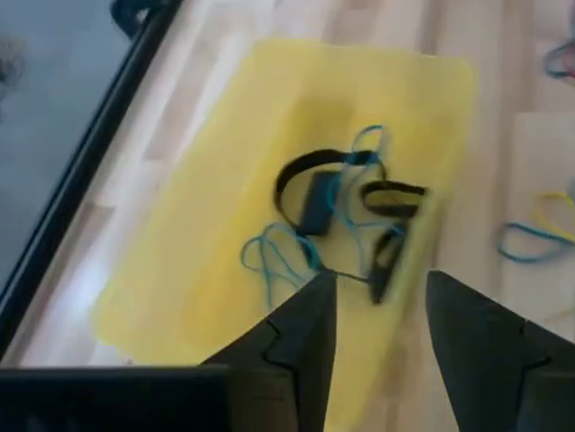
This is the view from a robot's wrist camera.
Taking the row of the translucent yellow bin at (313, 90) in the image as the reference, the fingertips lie below it.
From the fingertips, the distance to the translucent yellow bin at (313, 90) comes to 28 centimetres.
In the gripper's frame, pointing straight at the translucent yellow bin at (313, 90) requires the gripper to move up.
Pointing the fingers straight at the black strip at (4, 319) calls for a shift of 32 centimetres left and 15 centimetres down.
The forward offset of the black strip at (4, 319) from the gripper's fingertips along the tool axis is 19 centimetres.
